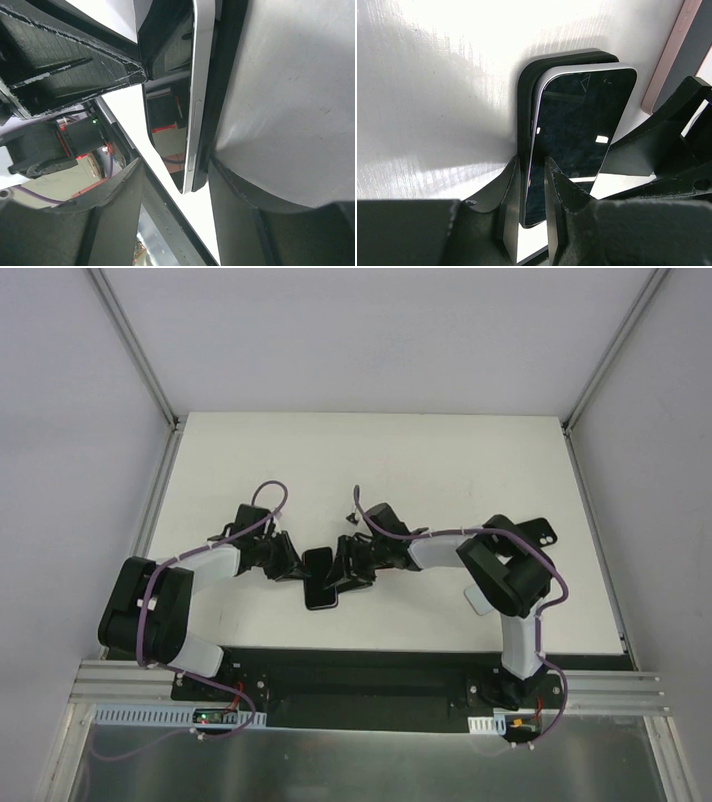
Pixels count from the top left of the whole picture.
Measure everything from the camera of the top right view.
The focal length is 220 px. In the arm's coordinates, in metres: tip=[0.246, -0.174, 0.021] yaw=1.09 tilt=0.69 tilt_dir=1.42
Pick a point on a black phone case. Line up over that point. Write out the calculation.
Black phone case: pixel (526, 94)
Spot straight below the gripper: (533, 161)
Offset right in the picture ≈ -0.002 m
Offset up in the picture ≈ 0.050 m
Picture right, in the arm's axes = (cos(yaw), sin(yaw)) = (cos(1.09), sin(1.09)) = (0.462, 0.887)
Picture up, in the arm's axes = (-sin(yaw), cos(yaw)) = (-0.887, 0.462)
Move = offset right * picture right + offset up * picture up = -0.002 * (0.462, 0.887) + 0.050 * (-0.887, 0.462) = (-0.045, 0.021) m
New position = tip + move = (0.246, -0.174) + (-0.045, 0.021) = (0.201, -0.153) m
Distance to move = sqrt((-0.045)^2 + 0.021^2) = 0.050 m
Lined up already (within 0.02 m)? 0.050 >= 0.02, so no
